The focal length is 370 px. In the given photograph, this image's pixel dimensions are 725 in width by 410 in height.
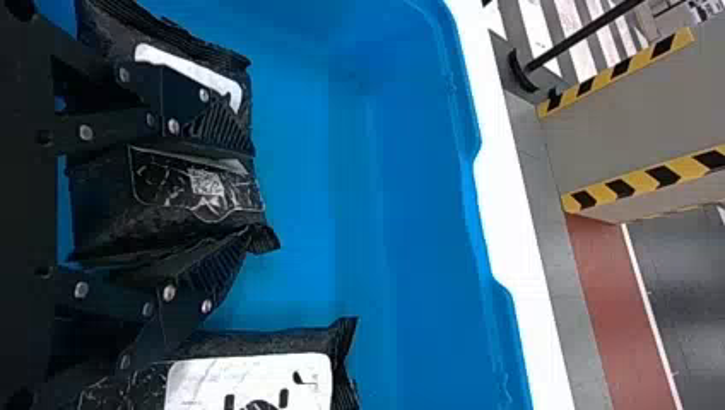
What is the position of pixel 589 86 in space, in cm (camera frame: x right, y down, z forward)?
(130.3, -69.2, 216.7)

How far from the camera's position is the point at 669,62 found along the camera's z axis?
1.847 meters

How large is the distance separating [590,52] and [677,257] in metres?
1.744

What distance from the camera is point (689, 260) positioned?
113.09 inches

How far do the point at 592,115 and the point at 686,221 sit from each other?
1868 mm

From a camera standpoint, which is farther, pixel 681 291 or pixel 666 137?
pixel 681 291

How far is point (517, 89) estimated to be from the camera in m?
2.110

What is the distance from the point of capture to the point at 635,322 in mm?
2063

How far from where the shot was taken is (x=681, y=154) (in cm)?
175.1

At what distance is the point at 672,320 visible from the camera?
92.48 inches

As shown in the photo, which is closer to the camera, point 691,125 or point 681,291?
point 691,125

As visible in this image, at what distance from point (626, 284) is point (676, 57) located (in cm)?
123.8

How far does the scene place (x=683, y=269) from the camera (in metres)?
2.731

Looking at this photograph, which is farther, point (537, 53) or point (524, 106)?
point (537, 53)

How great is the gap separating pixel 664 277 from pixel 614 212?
755 millimetres

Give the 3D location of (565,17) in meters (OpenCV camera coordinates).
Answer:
(1.586, -1.494, 2.953)

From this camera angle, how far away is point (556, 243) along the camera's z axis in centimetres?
183.3
